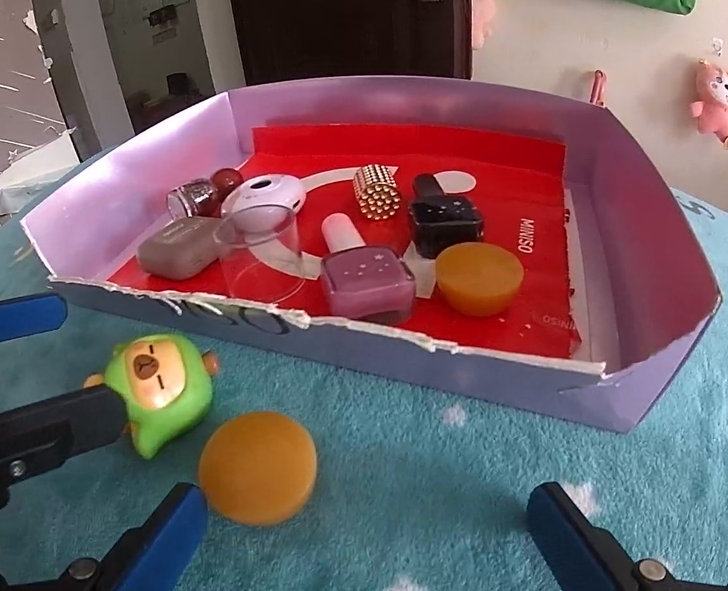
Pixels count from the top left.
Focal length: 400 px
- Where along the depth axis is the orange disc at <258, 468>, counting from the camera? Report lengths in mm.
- 101 millimeters.
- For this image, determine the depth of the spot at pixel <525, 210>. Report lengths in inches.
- 8.8 inches.
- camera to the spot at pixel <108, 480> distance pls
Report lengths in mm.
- 115 millimeters.
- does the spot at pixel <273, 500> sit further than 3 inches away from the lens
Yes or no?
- Yes.
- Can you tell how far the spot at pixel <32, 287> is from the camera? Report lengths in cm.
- 23.7 centimeters.
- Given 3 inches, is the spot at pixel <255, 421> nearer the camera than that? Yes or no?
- No.
